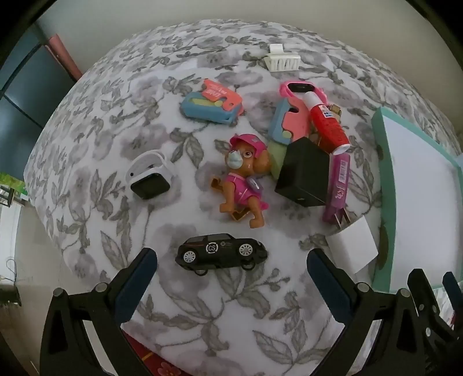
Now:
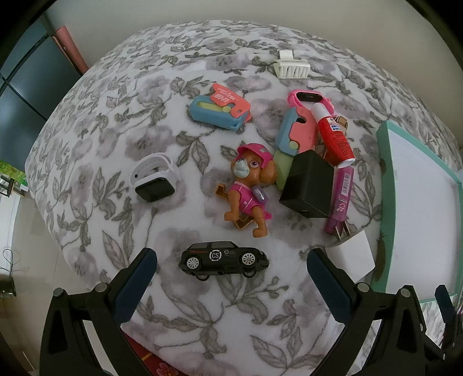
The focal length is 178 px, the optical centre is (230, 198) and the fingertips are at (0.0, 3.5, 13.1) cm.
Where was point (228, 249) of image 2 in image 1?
[225, 240]
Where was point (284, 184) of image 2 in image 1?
[279, 173]
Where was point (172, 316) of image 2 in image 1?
[172, 314]
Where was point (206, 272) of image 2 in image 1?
[203, 266]
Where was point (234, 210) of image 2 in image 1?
[229, 202]
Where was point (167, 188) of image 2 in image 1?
[162, 185]
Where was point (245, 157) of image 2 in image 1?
[238, 148]
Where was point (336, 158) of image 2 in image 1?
[331, 145]
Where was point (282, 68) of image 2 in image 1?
[272, 62]
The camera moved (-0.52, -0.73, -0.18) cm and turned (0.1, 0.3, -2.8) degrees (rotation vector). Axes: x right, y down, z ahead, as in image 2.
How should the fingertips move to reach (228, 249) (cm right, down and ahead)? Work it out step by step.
Same point in image 1: (225, 240)
Lens distortion: small
Without the rotation = (225, 240) rotated by (-0.1, -0.3, 2.8) degrees = (222, 240)
Disparity in y = 240 − 249 = -9 px, too small to triangulate
Depth ≈ 13.8 cm
Right of the camera = (x − centre x) × depth / focal length = (228 − 230) × 13.8 / 178 = -0.2 cm
Down from the camera = (y − centre y) × depth / focal length = (249 − 198) × 13.8 / 178 = 4.0 cm
Offset = (right, down, depth) − fingertips = (-0.2, 4.0, 13.8) − (0.0, 3.5, 13.1) = (-0.2, 0.5, 0.7) cm
Between the fingers? maybe
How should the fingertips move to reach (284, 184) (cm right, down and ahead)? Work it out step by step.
Same point in image 1: (279, 173)
Lens distortion: small
Without the rotation = (279, 173) rotated by (-0.1, -0.3, 2.8) degrees = (279, 176)
Disparity in y = 176 − 184 = -8 px, too small to triangulate
Depth ≈ 16.5 cm
Right of the camera ≈ 5.2 cm
Down from the camera ≈ -1.4 cm
Offset = (right, down, depth) − fingertips = (5.2, -1.4, 16.5) − (0.0, 3.5, 13.1) = (5.2, -4.9, 3.4) cm
Between the fingers? no
